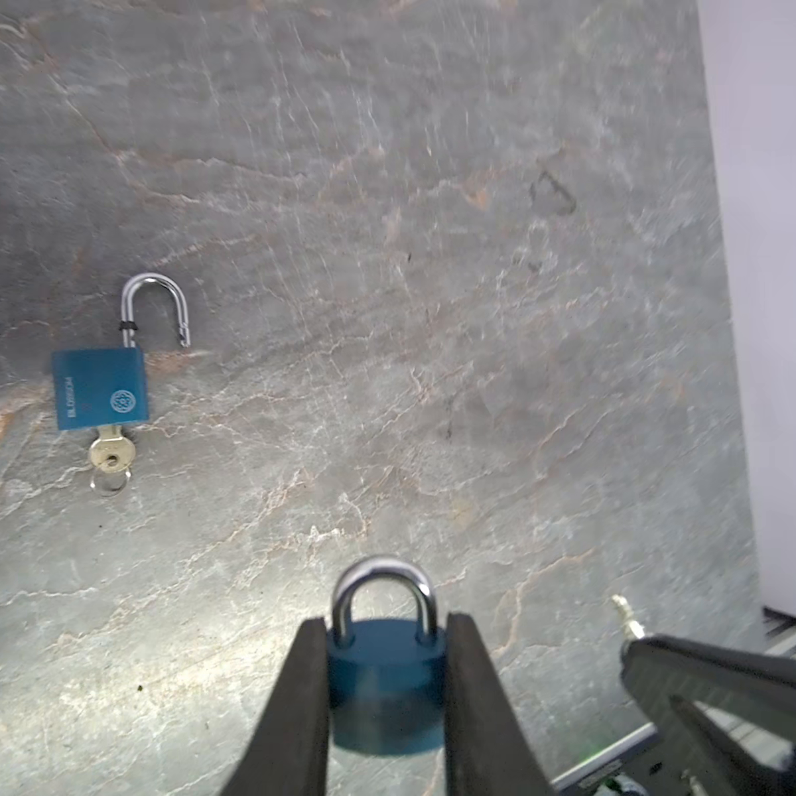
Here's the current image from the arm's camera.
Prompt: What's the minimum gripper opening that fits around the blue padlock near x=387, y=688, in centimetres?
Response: 2.1

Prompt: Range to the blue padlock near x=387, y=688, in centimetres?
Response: 7.3

